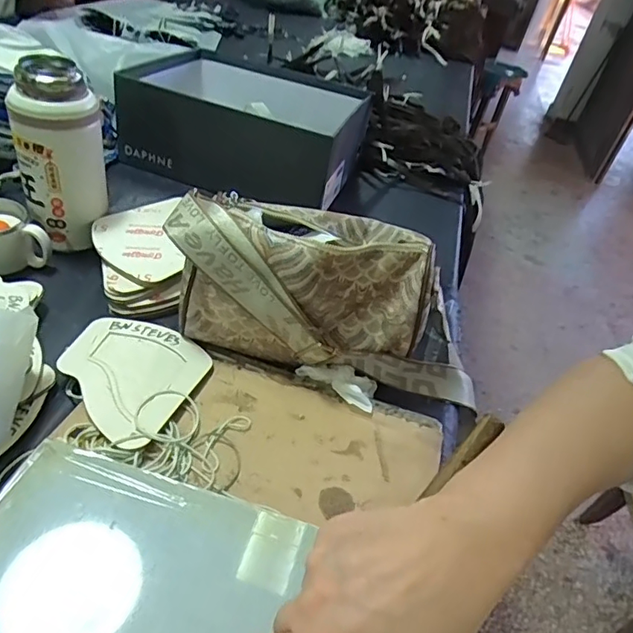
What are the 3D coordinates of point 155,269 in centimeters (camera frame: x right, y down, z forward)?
(-16.2, -4.7, 51.6)

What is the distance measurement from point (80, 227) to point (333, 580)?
468 mm

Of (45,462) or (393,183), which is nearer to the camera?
(45,462)

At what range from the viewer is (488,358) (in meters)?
1.680

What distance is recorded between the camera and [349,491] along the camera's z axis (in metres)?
0.387

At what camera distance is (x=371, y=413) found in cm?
44.4

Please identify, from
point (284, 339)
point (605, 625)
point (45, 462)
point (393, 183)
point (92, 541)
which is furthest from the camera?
point (605, 625)

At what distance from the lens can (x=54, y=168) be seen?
50.7 centimetres

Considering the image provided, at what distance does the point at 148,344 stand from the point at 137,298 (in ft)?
0.198

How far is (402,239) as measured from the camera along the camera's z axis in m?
0.472

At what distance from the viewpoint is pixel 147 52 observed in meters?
0.809

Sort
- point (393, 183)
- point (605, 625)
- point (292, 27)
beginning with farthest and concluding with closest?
1. point (292, 27)
2. point (605, 625)
3. point (393, 183)

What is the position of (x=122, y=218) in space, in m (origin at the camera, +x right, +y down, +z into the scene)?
(-0.216, -0.109, 0.570)

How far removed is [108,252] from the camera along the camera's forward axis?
1.717 feet

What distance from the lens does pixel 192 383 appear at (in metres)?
0.434

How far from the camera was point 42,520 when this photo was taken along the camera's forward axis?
31.1 cm

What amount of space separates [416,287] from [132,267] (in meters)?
0.281

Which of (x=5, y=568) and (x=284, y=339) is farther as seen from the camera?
(x=284, y=339)

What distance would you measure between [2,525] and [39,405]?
0.122 metres

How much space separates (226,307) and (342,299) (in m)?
0.100

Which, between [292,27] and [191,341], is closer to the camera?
[191,341]

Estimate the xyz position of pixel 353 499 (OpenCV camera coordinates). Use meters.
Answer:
(0.027, 0.136, 0.382)

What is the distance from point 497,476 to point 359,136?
2.110 feet
